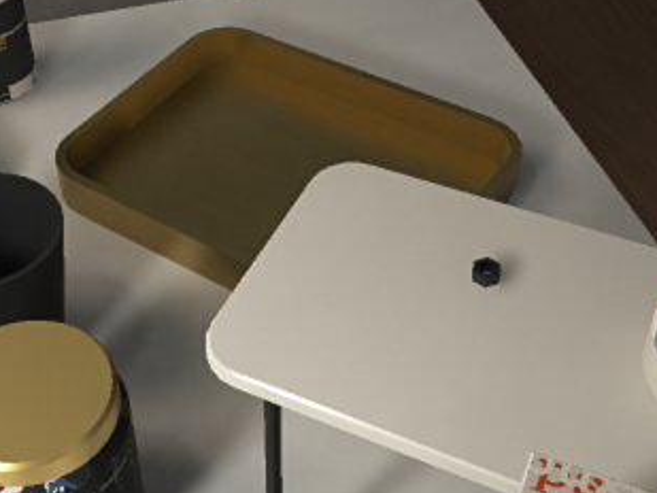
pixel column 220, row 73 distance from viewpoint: 74 cm
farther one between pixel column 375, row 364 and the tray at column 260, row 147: the tray at column 260, row 147
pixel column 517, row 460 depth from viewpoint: 35 cm
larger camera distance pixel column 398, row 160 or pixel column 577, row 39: pixel column 577, row 39
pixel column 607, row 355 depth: 38 cm
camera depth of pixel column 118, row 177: 66 cm
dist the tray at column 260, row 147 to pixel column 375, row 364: 33 cm
